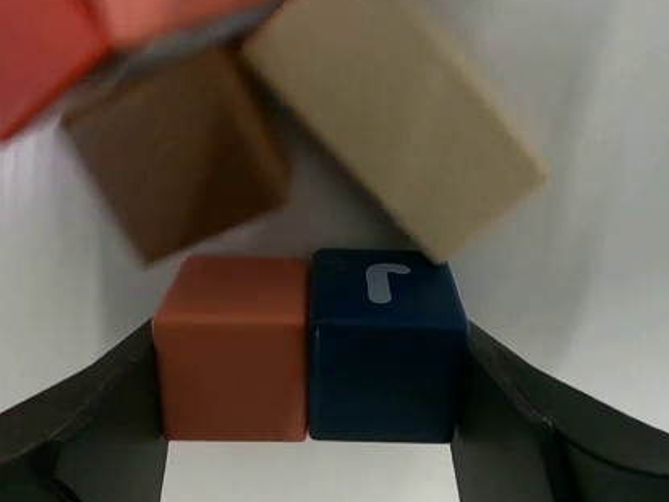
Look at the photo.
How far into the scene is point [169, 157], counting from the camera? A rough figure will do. approx. 11 centimeters
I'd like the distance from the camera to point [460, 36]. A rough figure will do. approx. 13 centimeters
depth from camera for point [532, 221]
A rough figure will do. approx. 14 centimeters
